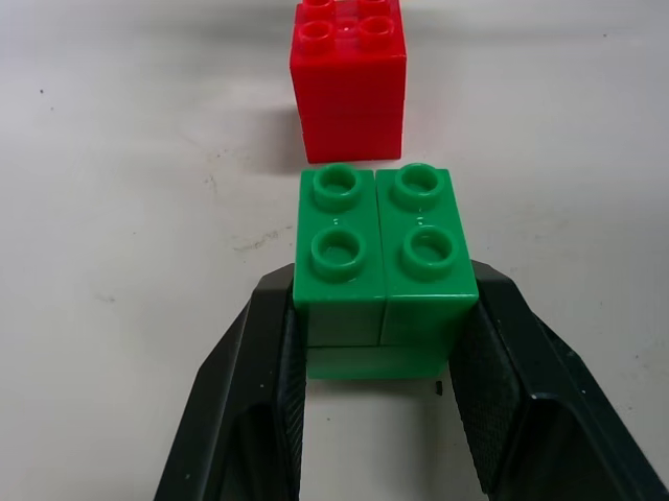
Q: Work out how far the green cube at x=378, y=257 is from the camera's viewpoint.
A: 0.076 m
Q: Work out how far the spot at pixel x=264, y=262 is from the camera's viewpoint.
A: 0.119 m
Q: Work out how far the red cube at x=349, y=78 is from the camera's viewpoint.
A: 0.109 m
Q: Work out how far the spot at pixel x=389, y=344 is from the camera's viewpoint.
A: 0.086 m
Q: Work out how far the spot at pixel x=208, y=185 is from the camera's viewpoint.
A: 0.139 m
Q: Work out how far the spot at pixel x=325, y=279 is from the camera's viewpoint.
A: 0.073 m
